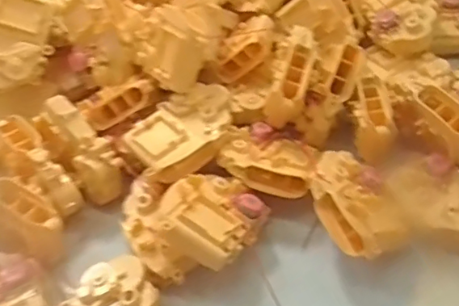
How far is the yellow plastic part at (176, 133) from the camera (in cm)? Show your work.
Opposite edges: (142, 163), (230, 93)
Real size: about 10.0 cm
Size in the image = sqrt((230 - 142)^2 + (163 - 93)^2) = 112 px
Focal length: about 540 px
Distance = focal length * real size / size in the image = 540 * 10.0 / 112 = 48.2 cm
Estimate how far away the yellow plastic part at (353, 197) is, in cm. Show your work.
Opposite edges: (322, 153), (388, 251)
Real size: about 9.6 cm
Size in the image = sqrt((388 - 322)^2 + (251 - 153)^2) = 118 px
Distance = focal length * real size / size in the image = 540 * 9.6 / 118 = 43.9 cm
